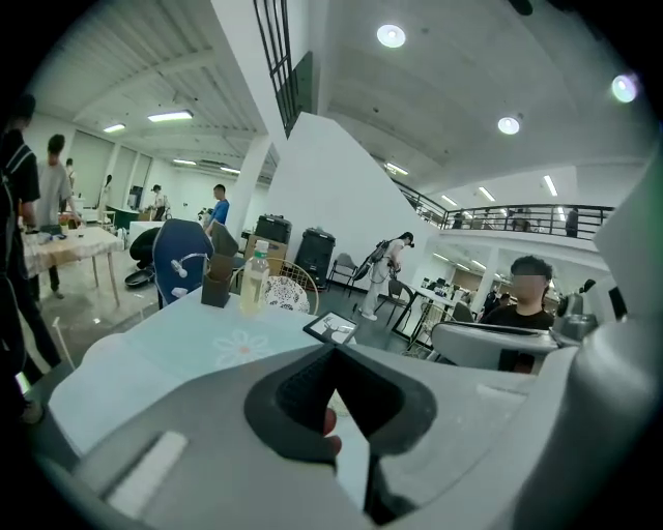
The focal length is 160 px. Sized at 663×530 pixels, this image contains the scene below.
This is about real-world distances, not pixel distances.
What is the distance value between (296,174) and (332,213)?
109.0 cm

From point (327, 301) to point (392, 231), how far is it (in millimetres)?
2171

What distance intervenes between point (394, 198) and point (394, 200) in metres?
0.050

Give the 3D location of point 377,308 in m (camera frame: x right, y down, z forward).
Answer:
(0.821, 0.779, 2.812)

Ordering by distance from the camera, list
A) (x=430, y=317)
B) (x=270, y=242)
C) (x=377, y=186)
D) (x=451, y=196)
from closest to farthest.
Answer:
1. (x=430, y=317)
2. (x=270, y=242)
3. (x=377, y=186)
4. (x=451, y=196)

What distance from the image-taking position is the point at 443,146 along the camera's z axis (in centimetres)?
351.7

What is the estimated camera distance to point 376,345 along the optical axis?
174.8cm

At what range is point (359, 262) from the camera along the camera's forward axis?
336.6 centimetres

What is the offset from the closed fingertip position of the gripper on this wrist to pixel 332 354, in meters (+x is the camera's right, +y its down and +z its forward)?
(-0.009, 0.005, -0.014)

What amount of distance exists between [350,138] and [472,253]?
197.12 inches

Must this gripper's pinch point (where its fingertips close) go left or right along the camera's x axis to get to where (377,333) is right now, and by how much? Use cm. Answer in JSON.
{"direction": "right", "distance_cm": 60.0}

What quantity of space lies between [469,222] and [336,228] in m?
4.266

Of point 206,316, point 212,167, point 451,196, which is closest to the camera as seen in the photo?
point 206,316

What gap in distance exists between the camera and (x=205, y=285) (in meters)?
0.415

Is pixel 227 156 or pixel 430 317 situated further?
pixel 227 156

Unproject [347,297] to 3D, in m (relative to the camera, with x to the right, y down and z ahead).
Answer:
(0.271, 0.589, 3.000)

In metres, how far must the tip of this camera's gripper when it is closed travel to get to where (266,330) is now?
0.405

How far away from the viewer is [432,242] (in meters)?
4.656

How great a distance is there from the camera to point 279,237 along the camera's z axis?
8.042ft

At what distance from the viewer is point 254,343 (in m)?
0.363

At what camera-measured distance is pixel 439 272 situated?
4989 millimetres

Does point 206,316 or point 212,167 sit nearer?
point 206,316

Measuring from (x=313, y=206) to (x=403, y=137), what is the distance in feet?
13.453

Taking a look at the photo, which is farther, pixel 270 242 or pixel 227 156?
pixel 227 156

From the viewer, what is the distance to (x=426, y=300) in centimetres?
185.2

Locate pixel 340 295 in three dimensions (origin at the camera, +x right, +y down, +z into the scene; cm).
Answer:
(13.0, 55.0, 301.0)

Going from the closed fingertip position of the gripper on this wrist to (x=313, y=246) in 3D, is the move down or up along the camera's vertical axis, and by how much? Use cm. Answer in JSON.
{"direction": "up", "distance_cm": 39.5}
